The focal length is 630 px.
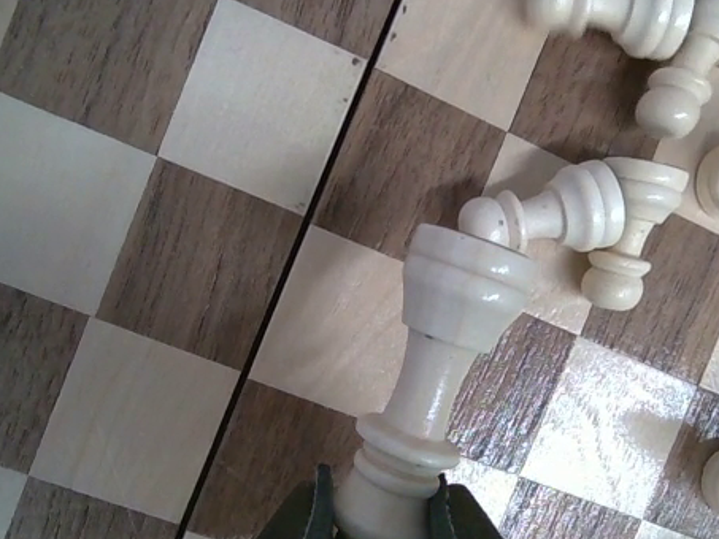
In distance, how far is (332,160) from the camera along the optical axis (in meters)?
0.115

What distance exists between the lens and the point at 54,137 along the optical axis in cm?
10.9

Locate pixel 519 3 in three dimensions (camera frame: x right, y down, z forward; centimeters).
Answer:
(3.0, -5.0, 11.9)

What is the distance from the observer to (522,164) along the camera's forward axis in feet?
0.392

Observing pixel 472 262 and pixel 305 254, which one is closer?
pixel 472 262

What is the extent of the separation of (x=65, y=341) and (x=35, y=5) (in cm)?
5.8

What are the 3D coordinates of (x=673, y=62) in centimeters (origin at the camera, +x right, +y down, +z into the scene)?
(5.8, -3.8, 11.3)

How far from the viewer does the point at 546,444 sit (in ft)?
0.402

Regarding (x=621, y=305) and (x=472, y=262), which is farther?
(x=621, y=305)

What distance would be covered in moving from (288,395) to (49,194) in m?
0.055

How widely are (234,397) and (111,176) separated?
45 millimetres

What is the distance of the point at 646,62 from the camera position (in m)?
0.122

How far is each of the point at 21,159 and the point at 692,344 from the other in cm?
13.3

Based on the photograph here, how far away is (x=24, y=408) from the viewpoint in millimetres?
110

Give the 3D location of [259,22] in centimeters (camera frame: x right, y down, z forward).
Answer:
(-1.8, -4.4, 11.3)

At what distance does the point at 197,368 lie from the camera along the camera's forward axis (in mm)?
113

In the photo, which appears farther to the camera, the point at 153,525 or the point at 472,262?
the point at 153,525

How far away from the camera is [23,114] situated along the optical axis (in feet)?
0.357

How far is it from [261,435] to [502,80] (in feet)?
0.265

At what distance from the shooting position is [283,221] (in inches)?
4.50

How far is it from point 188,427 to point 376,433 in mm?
47
